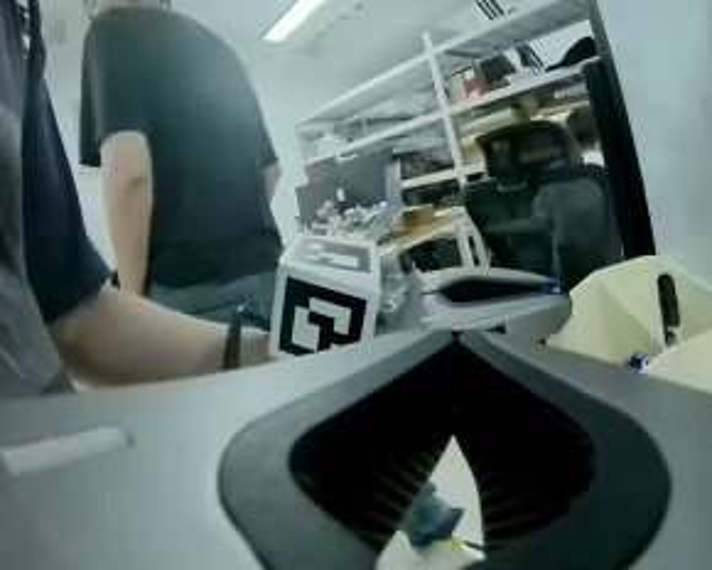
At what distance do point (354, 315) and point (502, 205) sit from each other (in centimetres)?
90.8

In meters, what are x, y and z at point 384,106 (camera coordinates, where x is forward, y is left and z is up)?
(3.660, -0.243, 1.865)

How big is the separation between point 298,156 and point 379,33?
1424 millimetres

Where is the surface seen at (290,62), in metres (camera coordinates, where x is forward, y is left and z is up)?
(3.321, 0.754, 2.132)

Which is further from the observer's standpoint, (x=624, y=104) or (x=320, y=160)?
(x=320, y=160)

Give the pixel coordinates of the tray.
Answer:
(664, 327)

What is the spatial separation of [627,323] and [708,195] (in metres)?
0.100

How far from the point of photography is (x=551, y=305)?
0.228 meters

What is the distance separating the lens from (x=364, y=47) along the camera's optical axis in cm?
314.6

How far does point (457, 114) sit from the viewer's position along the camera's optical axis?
6.959 ft

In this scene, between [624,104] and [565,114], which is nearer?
[624,104]

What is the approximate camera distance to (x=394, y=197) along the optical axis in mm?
2041

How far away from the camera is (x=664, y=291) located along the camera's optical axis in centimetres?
13.9

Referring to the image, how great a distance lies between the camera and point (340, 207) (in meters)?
2.854

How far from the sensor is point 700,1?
8.6 centimetres

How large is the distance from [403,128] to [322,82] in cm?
158.3

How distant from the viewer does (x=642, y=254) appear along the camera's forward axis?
0.255 meters

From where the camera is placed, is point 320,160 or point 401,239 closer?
point 401,239
